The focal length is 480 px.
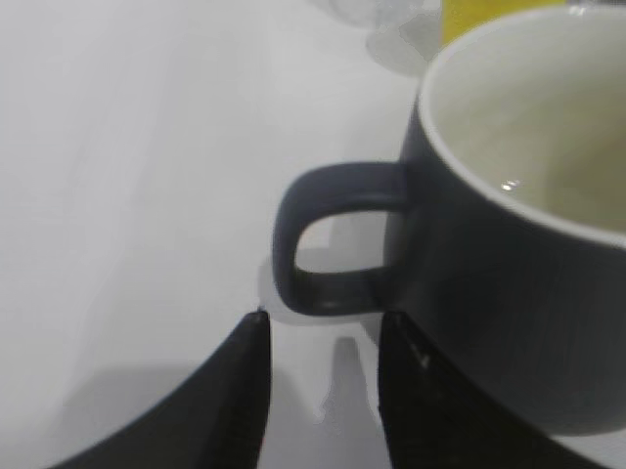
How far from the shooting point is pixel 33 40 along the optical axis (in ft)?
1.049

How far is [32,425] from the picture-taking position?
0.146 metres

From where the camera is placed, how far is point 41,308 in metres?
0.175

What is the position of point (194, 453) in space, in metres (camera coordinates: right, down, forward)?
(-0.015, 0.031, 0.063)

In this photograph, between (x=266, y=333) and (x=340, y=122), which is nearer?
(x=266, y=333)

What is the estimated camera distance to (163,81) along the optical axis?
270mm

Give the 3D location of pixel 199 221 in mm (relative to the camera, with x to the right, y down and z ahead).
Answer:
(-46, 1, 195)

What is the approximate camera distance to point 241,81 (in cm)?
26.2

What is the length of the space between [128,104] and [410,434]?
0.750ft

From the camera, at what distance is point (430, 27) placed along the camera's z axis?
0.278 meters

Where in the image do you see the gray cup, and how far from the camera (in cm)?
(509, 245), 8.5 cm

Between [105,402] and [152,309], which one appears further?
[152,309]

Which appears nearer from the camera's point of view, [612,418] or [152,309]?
[612,418]

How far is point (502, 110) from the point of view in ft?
0.471

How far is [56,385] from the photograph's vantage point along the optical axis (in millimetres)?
154

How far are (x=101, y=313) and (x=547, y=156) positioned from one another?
15.9 cm

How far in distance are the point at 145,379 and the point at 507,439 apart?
0.118 m

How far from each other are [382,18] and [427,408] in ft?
0.820
